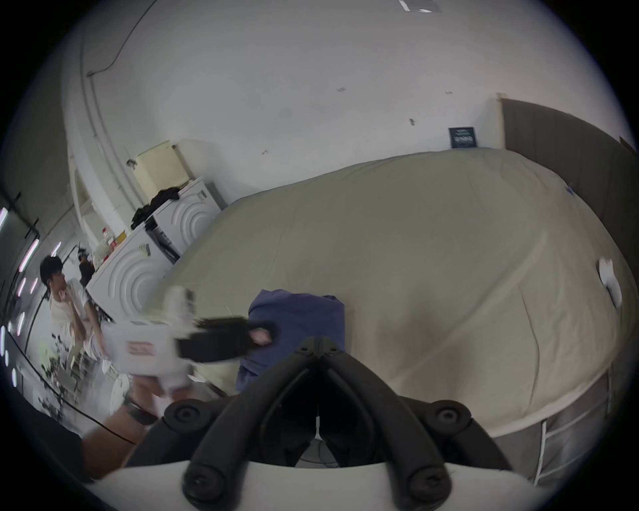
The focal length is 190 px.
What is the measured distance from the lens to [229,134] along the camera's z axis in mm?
1106

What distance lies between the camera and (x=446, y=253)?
34.9cm

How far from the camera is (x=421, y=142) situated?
883 millimetres

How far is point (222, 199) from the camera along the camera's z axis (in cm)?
155.7

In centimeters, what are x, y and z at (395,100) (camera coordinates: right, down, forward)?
(42.3, -86.3, 75.9)

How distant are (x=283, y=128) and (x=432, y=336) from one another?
1295 mm

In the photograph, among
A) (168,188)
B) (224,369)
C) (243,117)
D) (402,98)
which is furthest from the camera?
(168,188)

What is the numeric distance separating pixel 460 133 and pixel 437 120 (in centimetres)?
16.6

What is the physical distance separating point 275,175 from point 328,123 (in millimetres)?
542

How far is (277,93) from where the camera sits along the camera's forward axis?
0.860 metres

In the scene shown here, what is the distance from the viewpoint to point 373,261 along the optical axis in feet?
1.355

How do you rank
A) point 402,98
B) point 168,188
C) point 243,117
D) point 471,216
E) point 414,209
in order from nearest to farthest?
point 471,216
point 414,209
point 402,98
point 243,117
point 168,188

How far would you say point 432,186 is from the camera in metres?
0.555

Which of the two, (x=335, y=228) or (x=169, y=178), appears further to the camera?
(x=169, y=178)

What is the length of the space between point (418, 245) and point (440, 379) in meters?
0.288

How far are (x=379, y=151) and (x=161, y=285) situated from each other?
1.487m

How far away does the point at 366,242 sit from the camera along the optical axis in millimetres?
469

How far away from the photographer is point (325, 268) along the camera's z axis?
17.86 inches

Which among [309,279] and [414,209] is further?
[414,209]

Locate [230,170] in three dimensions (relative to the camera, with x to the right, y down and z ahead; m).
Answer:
(-0.721, -0.692, 1.331)

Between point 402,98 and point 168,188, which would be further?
point 168,188

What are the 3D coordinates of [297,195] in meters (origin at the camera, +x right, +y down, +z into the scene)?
(-0.111, -0.305, 0.923)

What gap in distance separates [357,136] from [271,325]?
1127mm
